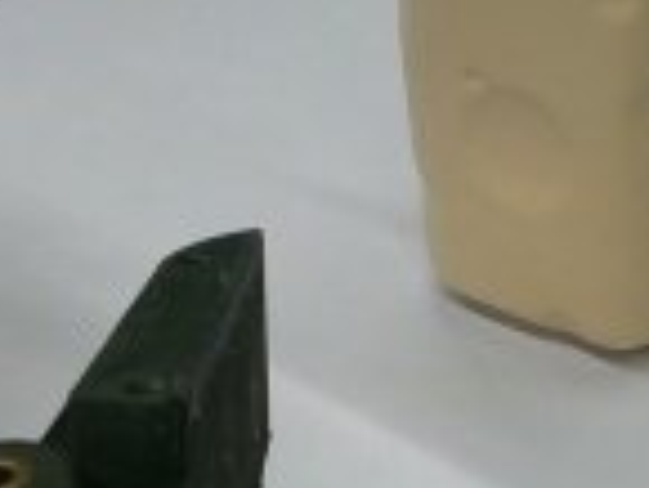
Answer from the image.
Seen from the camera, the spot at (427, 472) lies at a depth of 0.237 metres.
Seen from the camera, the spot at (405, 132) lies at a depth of 0.378 metres.
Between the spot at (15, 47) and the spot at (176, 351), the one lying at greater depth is the spot at (15, 47).
